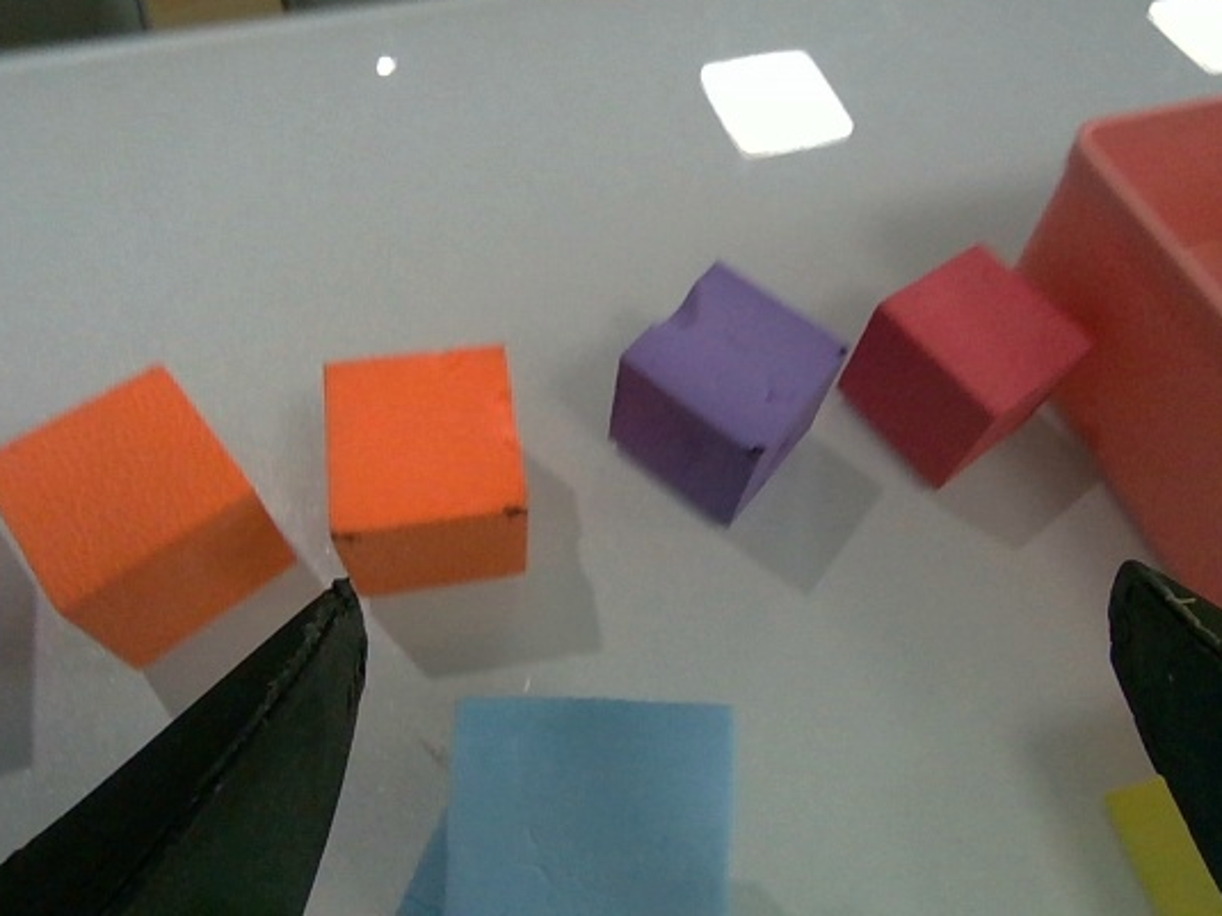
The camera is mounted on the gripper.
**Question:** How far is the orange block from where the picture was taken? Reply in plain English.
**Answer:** The distance from the camera to the orange block comes out to 27.9 centimetres.

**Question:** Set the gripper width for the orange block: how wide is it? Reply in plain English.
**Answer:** The real width of the orange block is roughly 5.8 centimetres.

